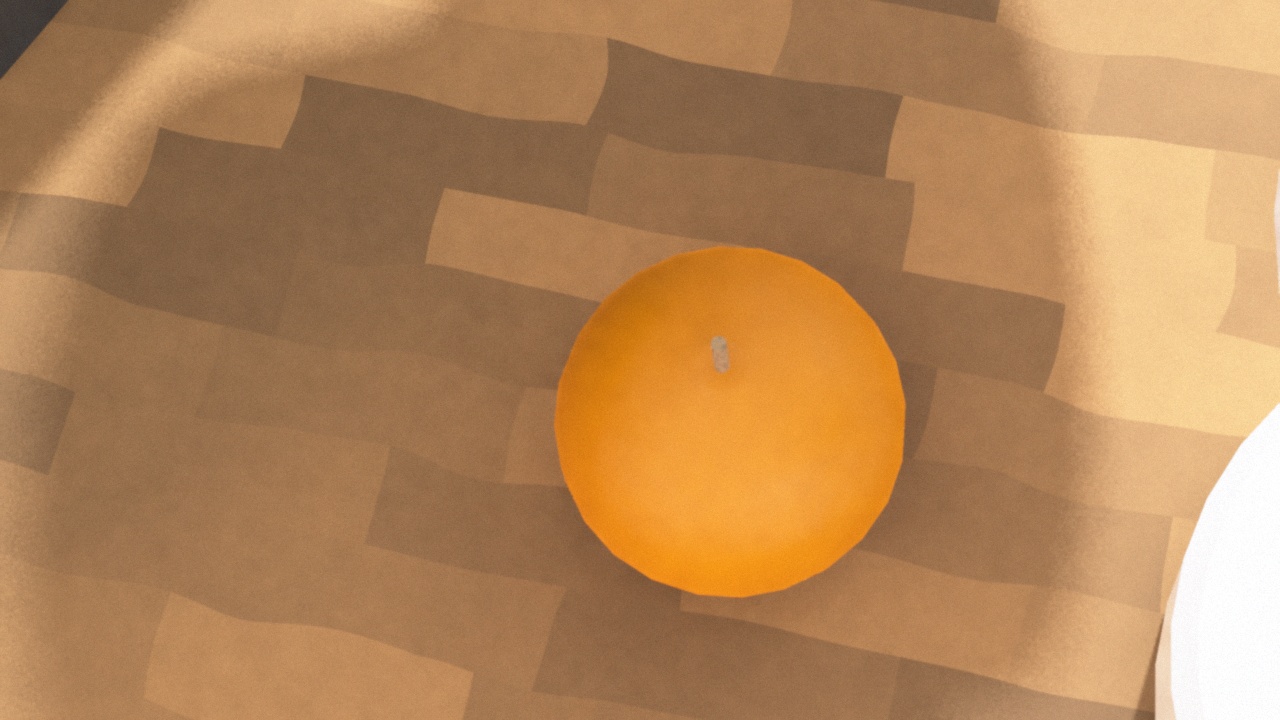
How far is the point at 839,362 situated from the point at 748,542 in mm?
33

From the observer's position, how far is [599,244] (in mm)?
515

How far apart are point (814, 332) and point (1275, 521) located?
8.2 cm

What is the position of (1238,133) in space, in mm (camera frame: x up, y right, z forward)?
(42, 112, 513)

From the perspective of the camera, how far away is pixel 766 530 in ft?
1.467

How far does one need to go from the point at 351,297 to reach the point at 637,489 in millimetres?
92

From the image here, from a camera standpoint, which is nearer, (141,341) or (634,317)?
(634,317)

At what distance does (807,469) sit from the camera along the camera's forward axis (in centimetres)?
44.5

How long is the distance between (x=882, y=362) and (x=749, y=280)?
0.027 meters

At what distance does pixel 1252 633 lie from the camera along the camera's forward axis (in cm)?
44.4

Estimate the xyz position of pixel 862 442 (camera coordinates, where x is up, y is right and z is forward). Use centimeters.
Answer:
(-1.4, 3.6, 45.0)

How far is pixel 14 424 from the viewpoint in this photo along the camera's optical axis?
0.511m

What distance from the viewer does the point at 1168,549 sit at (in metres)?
0.486

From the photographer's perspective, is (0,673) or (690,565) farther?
(0,673)

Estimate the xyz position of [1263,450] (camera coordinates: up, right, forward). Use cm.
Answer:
(-1.5, 10.3, 45.4)

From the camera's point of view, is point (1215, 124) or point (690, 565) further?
point (1215, 124)

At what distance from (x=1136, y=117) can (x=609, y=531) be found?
13.6 centimetres

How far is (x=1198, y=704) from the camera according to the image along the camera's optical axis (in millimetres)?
441

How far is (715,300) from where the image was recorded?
0.451 meters

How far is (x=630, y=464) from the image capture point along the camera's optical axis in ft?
1.469

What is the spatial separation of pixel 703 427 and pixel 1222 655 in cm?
9.1
